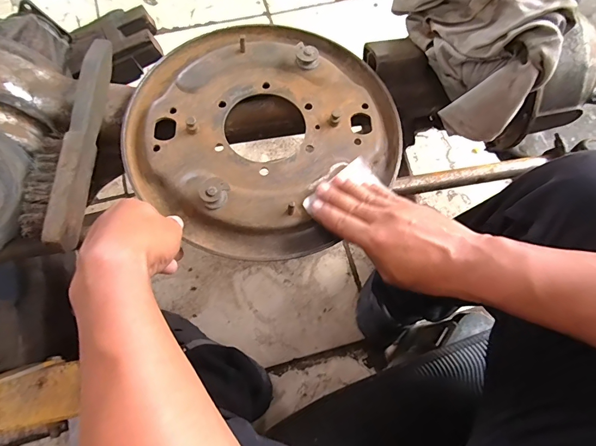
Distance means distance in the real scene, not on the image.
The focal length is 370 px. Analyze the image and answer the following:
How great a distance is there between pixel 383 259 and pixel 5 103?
1.321ft

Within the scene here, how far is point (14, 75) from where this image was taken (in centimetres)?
38.9

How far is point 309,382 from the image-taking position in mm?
670

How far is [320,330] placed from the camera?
699 millimetres

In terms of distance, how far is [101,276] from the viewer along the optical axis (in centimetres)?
23.7

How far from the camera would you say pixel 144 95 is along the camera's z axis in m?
0.434

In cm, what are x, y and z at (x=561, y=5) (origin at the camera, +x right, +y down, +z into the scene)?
(25.7, -21.2, 36.3)

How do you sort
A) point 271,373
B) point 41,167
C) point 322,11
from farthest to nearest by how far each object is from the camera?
point 322,11 > point 271,373 > point 41,167

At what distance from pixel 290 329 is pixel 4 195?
48.7 cm

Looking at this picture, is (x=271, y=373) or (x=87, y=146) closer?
(x=87, y=146)

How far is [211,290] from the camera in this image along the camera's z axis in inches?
28.05

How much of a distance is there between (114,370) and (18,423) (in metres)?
0.429

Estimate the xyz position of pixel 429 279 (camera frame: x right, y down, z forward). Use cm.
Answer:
(10.8, 4.7, 30.6)

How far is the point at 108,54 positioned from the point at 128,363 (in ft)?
1.203

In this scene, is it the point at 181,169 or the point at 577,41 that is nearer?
the point at 181,169

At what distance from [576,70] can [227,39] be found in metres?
0.428

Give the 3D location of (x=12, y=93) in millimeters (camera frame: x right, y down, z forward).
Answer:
(-291, -132, 380)

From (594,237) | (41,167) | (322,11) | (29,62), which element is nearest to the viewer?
(594,237)

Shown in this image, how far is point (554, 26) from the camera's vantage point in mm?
362

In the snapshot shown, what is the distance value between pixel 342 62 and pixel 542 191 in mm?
277

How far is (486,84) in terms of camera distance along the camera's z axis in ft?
1.332

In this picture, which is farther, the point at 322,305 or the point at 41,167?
the point at 322,305

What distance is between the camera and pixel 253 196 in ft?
1.250
